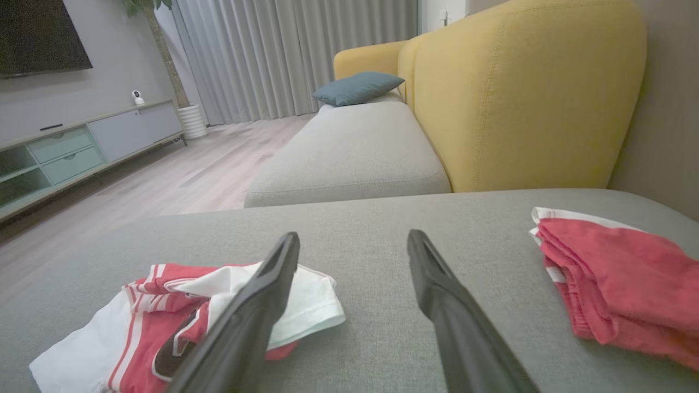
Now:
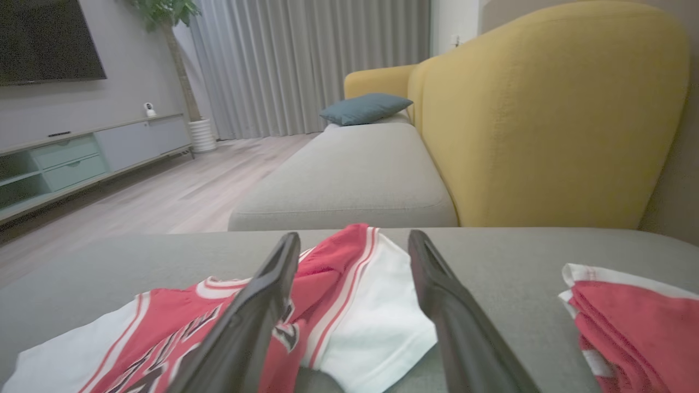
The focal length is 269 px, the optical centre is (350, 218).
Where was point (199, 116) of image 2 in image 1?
[187, 102]
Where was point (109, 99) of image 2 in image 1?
[96, 88]
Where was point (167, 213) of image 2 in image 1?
[170, 200]
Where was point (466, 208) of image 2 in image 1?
[458, 177]
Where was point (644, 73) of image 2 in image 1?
[608, 53]
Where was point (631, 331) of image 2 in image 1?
[575, 246]
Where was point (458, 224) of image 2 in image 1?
[452, 190]
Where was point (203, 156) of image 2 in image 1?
[196, 143]
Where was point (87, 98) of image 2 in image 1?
[74, 89]
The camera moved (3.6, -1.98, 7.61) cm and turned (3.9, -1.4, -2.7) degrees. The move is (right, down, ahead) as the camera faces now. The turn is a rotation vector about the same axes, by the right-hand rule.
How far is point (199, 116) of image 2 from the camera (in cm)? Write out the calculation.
In image 1: (187, 102)
Lens distortion: small
Corrected for the turn = (187, 102) rotated by (-3.9, 1.4, 2.7) degrees = (205, 118)
Disparity in x = 205 - 199 = 6 px, too small to triangulate
Estimated depth ≈ 322.1 cm
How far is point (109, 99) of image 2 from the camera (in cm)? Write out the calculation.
In image 1: (96, 88)
Lens distortion: too large to triangulate
Estimated depth ≈ 238.5 cm
